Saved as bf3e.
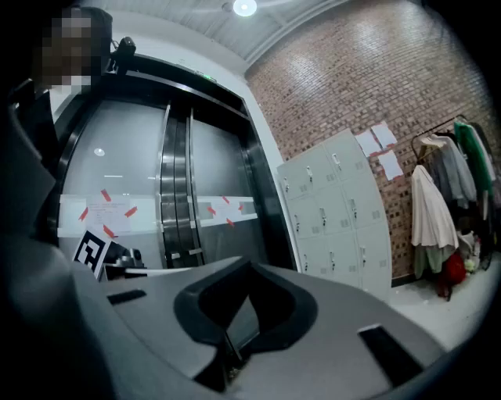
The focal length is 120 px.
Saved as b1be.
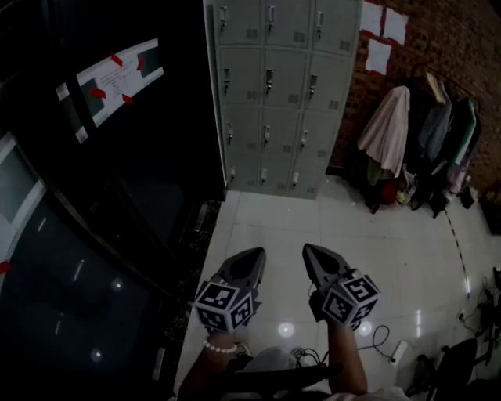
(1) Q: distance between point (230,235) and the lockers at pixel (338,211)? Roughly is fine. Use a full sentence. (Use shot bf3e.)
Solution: The Euclidean distance from point (230,235) to the lockers at pixel (338,211) measures 101 centimeters.
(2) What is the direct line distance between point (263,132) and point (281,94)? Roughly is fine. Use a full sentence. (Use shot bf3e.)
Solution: The real-world distance between point (263,132) and point (281,94) is approximately 102 centimeters.
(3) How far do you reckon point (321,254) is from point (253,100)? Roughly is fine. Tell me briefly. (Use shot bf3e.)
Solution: The Euclidean distance from point (321,254) to point (253,100) measures 305 centimeters.
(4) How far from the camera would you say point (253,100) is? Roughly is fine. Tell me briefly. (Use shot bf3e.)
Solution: The image puts point (253,100) at a depth of 219 centimeters.
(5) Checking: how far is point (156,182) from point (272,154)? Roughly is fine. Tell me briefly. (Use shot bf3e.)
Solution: From point (156,182) to point (272,154) it is 144 centimeters.
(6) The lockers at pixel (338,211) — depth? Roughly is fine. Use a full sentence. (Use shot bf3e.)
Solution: The camera sees the lockers at pixel (338,211) at a depth of 95 centimeters.
